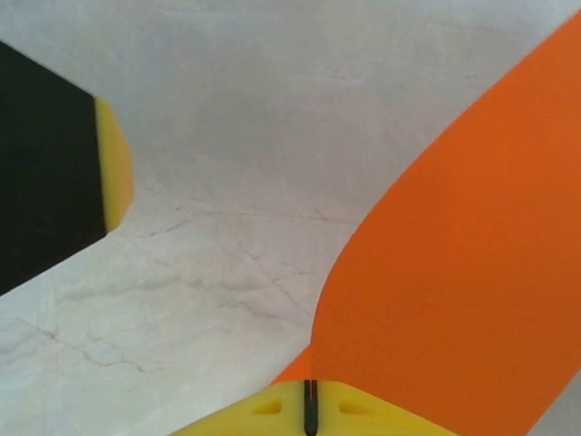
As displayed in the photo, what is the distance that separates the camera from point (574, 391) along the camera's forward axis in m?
0.205

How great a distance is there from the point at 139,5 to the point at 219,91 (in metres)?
0.083

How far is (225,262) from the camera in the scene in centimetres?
24.5

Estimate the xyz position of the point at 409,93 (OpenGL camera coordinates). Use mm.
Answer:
(63, 66, -257)

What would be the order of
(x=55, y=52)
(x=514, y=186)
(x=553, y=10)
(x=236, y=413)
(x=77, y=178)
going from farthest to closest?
(x=55, y=52), (x=553, y=10), (x=514, y=186), (x=77, y=178), (x=236, y=413)

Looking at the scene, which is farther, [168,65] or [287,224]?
[168,65]

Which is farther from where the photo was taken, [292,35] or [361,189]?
[292,35]

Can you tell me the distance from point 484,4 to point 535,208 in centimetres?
12.1

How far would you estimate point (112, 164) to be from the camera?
0.420 feet

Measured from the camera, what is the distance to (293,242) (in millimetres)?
243

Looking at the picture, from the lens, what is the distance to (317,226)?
24.3 cm

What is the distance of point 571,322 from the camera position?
20.9cm

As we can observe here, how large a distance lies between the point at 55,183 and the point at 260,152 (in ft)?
0.501

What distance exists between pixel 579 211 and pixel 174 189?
20.0 cm

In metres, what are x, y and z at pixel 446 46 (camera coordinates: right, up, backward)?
(0.084, 0.093, -0.262)

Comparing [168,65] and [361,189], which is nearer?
[361,189]

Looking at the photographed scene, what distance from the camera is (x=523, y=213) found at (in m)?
0.226

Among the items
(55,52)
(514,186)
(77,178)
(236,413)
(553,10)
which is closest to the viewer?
(236,413)

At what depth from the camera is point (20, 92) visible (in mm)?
109

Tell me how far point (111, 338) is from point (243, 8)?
0.199m

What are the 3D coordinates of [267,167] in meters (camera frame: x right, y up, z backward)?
(-0.012, 0.027, -0.257)

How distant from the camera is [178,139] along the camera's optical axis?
269mm

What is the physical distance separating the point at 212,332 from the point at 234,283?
0.083 ft
